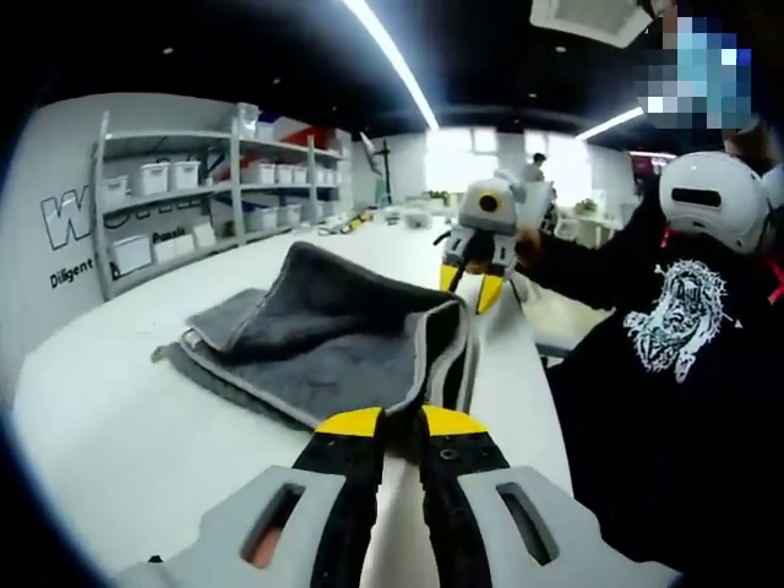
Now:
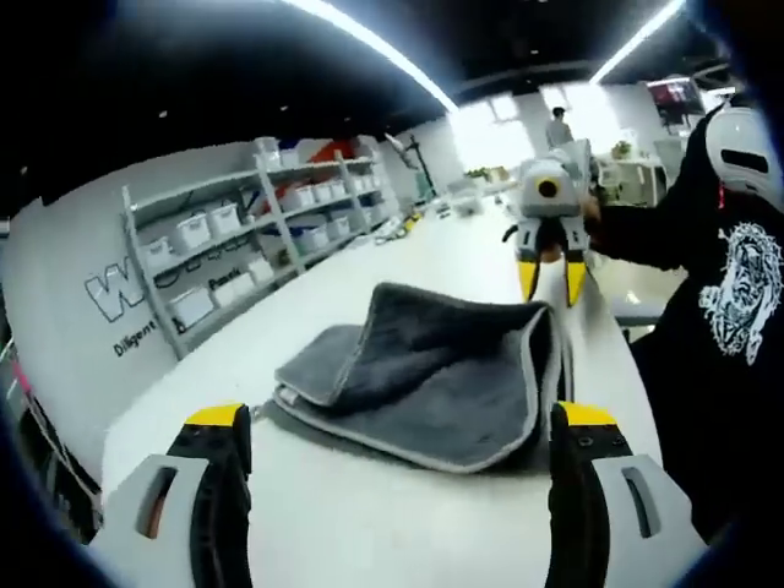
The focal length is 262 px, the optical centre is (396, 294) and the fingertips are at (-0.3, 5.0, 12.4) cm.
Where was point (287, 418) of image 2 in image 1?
[186, 360]
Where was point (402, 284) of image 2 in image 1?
[319, 247]
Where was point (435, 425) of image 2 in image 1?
[320, 382]
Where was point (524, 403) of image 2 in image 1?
[412, 373]
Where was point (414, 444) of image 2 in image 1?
[296, 398]
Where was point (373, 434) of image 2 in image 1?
[259, 384]
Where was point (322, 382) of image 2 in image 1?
[225, 330]
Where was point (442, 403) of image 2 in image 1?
[332, 365]
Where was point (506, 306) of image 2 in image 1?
[418, 289]
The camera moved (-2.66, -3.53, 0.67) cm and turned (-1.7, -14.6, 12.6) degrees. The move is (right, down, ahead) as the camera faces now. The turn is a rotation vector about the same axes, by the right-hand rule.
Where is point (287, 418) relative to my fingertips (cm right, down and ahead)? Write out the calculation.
In image 1: (186, 360)
Lens distortion: too large to triangulate
Depth by eye: about 27.5 cm
Right of the camera: about -13.5 cm
Down from the camera: about 15.3 cm
Offset = (right, down, depth) - fingertips = (-13.5, 15.3, 27.5) - (-0.3, 5.0, 12.4) = (-13.2, 10.3, 15.1) cm
Would the fingertips close on that exact spot? no
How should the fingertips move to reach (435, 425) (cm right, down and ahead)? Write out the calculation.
In image 1: (320, 382)
Lens distortion: too large to triangulate
Depth by eye: about 18.3 cm
Right of the camera: about 3.0 cm
Down from the camera: about 10.2 cm
Offset = (right, down, depth) - fingertips = (3.0, 10.2, 18.3) - (-0.3, 5.0, 12.4) = (3.3, 5.2, 5.9) cm
Would the fingertips close on that exact spot? no
